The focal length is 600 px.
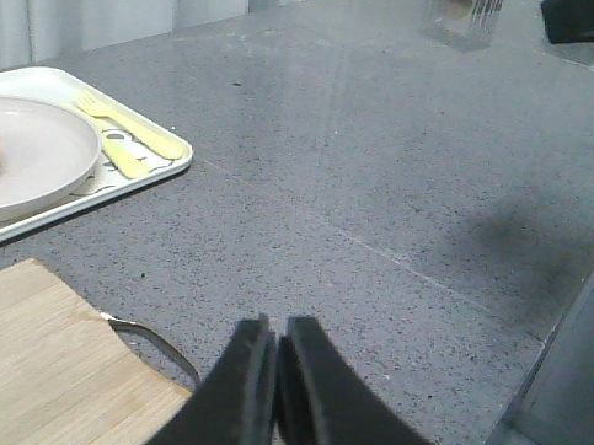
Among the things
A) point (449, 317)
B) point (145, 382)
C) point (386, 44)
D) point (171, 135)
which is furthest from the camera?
point (386, 44)

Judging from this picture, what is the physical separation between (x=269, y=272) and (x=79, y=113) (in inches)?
10.12

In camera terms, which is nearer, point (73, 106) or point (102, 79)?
point (73, 106)

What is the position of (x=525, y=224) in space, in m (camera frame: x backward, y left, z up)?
(-0.557, -0.207, -0.002)

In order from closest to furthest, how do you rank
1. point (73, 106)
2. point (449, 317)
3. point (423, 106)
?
point (449, 317), point (73, 106), point (423, 106)

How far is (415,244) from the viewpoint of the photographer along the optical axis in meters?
0.508

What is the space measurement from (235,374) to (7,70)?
0.717 metres

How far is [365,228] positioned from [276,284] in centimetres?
11.5

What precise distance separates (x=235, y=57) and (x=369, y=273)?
1.540ft

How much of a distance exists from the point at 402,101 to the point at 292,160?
0.233 m

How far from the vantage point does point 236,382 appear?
0.093 meters

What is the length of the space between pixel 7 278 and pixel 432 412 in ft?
0.918

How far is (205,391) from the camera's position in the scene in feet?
0.296

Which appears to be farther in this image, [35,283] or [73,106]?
[73,106]

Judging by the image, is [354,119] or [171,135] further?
[354,119]

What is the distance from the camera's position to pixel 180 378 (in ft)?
1.170

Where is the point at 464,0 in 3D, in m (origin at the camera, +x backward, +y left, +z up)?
(-1.267, -0.346, 0.460)

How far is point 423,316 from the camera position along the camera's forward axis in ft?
1.426

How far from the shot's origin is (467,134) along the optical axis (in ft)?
2.323

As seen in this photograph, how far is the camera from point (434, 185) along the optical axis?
0.599m

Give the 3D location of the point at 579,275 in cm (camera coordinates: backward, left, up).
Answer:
(-50.4, -23.0, -4.4)

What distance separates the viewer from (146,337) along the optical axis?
380 mm

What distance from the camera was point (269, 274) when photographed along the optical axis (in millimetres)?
450
